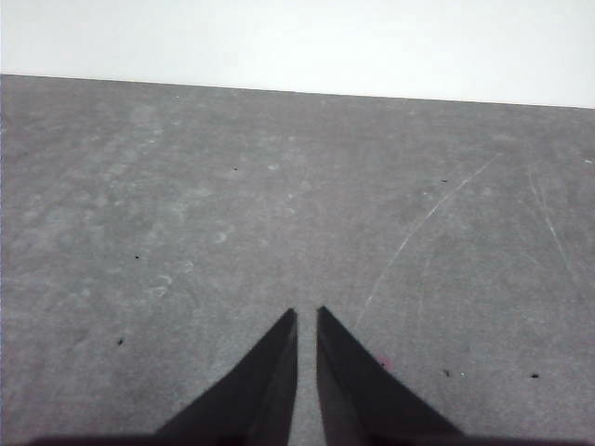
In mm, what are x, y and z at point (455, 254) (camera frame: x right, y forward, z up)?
(125, 351, -27)

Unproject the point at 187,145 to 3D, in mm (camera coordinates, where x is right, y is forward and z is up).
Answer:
(-141, 503, 92)

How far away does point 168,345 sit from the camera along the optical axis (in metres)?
0.26

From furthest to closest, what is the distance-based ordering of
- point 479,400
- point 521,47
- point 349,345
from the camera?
point 521,47 → point 479,400 → point 349,345

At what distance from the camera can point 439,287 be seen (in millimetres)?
315

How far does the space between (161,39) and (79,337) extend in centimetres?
54.6

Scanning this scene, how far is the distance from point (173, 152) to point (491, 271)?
35.5cm

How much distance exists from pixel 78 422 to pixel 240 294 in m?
0.12

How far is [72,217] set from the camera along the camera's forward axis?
36.4cm

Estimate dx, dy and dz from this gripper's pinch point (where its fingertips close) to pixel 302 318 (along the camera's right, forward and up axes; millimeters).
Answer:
(-3, 158, -35)

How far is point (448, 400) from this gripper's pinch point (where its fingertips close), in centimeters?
15.6

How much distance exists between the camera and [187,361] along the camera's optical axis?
9.78 inches

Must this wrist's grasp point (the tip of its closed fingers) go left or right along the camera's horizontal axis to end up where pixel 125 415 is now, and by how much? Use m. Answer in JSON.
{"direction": "left", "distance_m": 0.094}

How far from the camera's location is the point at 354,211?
0.40 metres

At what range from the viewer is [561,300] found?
311 mm

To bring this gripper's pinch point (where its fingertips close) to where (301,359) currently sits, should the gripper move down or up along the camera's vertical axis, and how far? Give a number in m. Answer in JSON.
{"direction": "down", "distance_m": 0.054}

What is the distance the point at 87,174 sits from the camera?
43.0cm

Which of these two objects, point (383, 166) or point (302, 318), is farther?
point (383, 166)

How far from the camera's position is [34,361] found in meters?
0.24

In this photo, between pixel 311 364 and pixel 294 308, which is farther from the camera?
pixel 294 308

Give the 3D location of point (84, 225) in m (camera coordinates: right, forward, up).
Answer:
(-0.186, 0.356, -0.003)

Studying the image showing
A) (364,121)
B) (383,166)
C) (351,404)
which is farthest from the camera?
(364,121)

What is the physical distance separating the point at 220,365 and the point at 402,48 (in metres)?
0.57

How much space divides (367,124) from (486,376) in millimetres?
413

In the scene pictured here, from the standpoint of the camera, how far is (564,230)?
39.0 centimetres

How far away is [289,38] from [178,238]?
43.5 centimetres

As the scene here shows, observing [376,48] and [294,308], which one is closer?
[294,308]
